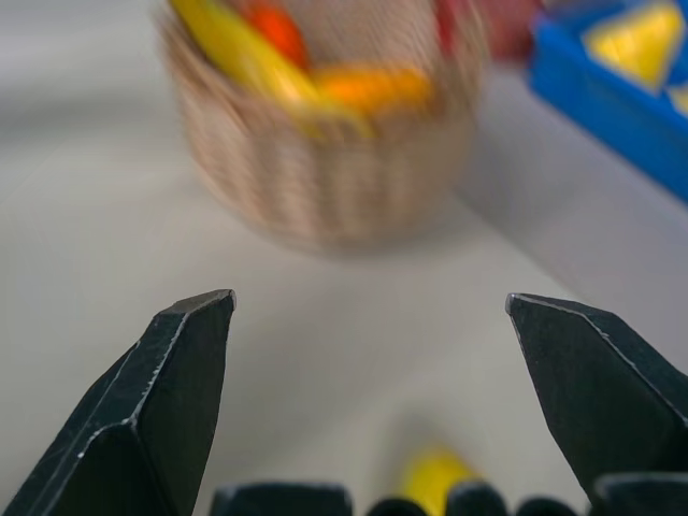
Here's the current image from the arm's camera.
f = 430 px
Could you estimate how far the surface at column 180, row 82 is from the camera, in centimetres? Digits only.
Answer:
21.0
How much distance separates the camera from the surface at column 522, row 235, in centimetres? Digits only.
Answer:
30.6
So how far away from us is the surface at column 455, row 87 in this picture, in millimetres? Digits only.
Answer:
207
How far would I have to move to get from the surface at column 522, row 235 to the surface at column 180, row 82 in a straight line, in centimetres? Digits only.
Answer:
24.4
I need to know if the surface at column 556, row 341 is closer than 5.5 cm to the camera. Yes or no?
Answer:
no
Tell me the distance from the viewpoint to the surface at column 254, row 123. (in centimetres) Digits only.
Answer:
20.2
